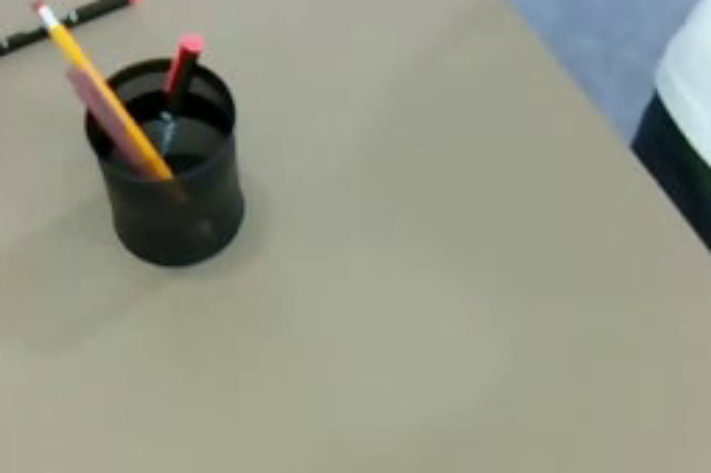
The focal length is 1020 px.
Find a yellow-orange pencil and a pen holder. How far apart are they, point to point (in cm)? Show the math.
Yellow-orange pencil: pixel (152, 155), depth ≈ 53.8 cm
Pen holder: pixel (183, 222), depth ≈ 57.0 cm
Offset across the image ≈ 3.6 cm
Depth offset = 57.0 - 53.8 = 3.2 cm
Distance = √(offset across the image² + depth offset²) = √(3.6² + 3.2²) = 4.8 cm
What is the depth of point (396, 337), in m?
0.59
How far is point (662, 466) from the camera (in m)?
0.56
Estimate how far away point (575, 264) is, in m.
0.61
